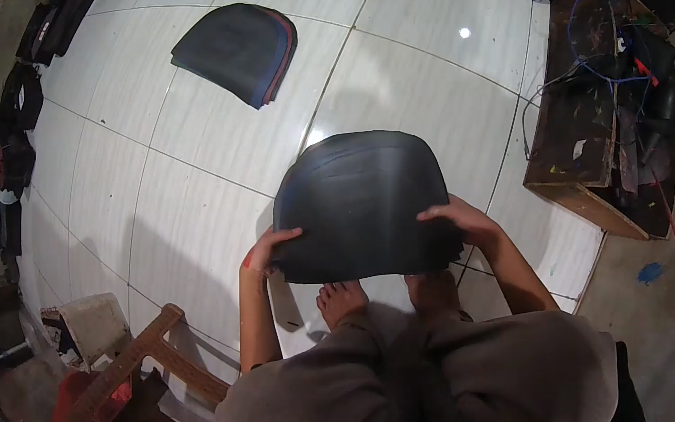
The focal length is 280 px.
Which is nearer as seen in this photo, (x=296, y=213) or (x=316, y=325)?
(x=296, y=213)

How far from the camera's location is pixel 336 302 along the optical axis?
54.2 centimetres

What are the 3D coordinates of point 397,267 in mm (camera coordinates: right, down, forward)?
(106, 103, 487)

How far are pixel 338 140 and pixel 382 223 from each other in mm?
173

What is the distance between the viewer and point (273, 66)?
51.3 centimetres

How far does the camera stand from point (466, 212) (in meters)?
0.401

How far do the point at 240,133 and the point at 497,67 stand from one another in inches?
22.89

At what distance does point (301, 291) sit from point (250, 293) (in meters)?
0.142

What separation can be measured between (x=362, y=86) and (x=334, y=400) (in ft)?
1.712

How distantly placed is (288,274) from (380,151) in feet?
0.911

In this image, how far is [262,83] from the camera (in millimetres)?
523

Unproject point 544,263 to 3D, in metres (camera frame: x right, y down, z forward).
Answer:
(0.479, 0.130, 0.512)

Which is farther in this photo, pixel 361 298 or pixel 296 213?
pixel 361 298

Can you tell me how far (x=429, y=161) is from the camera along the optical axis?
455 millimetres

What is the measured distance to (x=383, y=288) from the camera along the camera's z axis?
0.566 meters

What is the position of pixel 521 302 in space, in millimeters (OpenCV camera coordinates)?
(291, 153, 360)

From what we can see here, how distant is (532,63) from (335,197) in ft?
1.871

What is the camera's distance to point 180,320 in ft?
2.024

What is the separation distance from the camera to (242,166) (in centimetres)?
55.6

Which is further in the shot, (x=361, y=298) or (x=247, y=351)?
(x=361, y=298)

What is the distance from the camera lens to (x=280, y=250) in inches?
19.19
